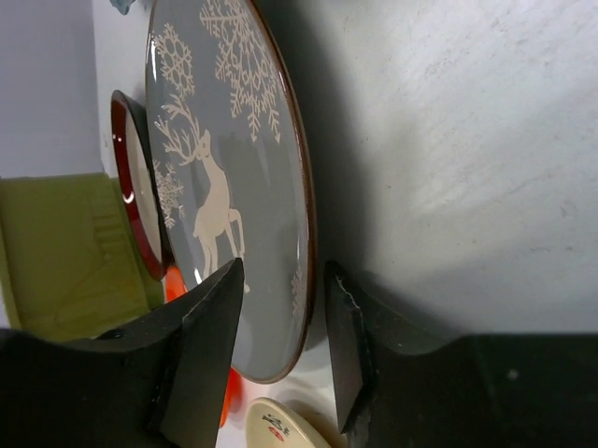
the depth at point <317, 313> in centimetres? Digits only.

17

the depth at point <182, 351> in centimetres? Digits only.

7

the depth at point <116, 302> in centimetres? Digits only.

47

the depth at point <155, 304> in centimetres? Digits only.

51

